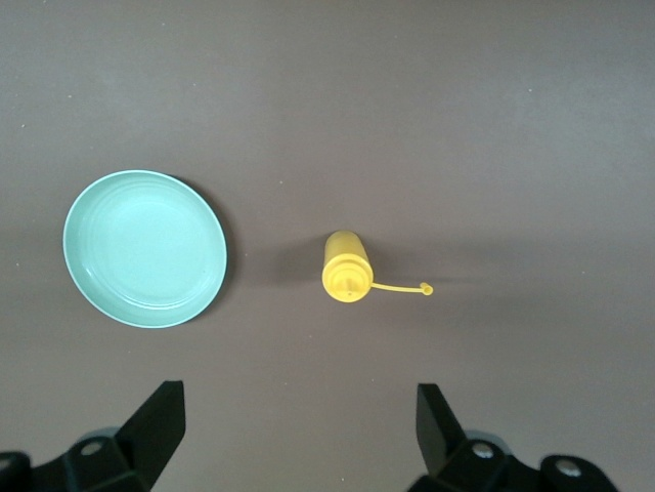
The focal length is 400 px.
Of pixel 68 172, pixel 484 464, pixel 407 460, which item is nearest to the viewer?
pixel 484 464

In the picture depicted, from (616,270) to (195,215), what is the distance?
21.41 inches

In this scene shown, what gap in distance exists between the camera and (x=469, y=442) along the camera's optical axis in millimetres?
110

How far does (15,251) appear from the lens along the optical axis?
1.656 feet

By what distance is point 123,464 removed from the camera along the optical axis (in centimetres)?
10.3

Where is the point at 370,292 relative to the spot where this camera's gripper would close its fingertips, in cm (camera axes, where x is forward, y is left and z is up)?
(35.4, -6.4, 0.1)

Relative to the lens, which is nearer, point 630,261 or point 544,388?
point 630,261

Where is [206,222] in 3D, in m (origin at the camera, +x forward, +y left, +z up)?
(0.488, 0.153, 0.030)

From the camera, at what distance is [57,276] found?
0.513 metres

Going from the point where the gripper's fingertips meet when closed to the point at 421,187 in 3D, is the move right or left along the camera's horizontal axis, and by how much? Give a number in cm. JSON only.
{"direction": "right", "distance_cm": 12.3}

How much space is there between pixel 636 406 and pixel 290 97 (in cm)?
63.4

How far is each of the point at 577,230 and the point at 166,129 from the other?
1.723 feet

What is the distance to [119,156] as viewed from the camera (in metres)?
0.479

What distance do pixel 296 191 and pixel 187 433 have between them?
383mm

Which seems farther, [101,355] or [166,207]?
[101,355]

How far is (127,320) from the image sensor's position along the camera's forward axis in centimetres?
50.0

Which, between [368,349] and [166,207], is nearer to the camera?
[166,207]

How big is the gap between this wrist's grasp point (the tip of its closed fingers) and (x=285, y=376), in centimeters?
40.4

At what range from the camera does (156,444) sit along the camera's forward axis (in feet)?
0.411

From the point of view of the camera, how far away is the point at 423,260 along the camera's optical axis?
0.508m

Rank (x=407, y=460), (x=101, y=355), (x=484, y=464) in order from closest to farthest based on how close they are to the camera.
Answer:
(x=484, y=464) → (x=101, y=355) → (x=407, y=460)

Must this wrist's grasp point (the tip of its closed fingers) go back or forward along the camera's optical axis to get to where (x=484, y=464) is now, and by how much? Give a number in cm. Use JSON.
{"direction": "back", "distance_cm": 6.6}

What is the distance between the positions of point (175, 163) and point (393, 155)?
26.5 centimetres

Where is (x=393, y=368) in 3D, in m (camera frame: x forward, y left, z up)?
(0.544, -0.087, -0.166)

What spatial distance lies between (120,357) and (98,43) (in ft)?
1.296

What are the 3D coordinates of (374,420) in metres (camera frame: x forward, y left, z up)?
(0.563, -0.063, -0.247)

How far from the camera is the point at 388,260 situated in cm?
50.8
